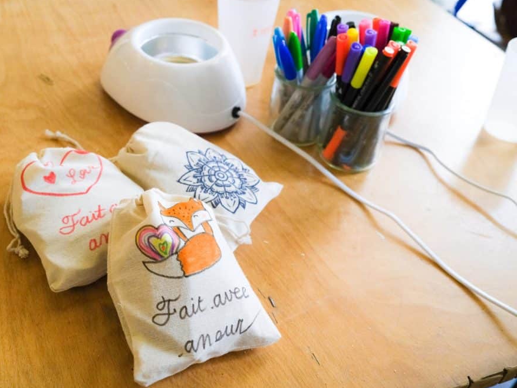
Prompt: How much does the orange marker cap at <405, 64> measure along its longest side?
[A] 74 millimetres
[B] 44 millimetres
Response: B

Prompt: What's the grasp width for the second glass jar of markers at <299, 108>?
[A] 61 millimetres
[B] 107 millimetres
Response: A

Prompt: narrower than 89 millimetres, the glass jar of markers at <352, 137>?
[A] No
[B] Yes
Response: B

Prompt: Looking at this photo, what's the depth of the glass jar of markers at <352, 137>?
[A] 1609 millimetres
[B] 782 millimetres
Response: B

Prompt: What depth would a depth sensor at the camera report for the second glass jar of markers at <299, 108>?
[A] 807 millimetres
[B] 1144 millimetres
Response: A

